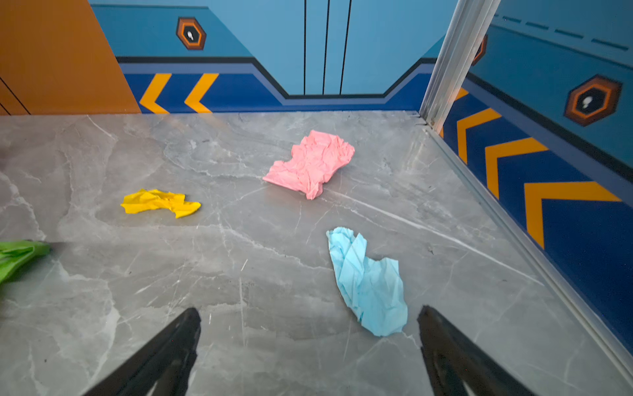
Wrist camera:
Find a light blue scrap. Give the pixel, then the depth in mm. Answer: <368, 284>, 190 mm
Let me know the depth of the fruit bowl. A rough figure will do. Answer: not in frame
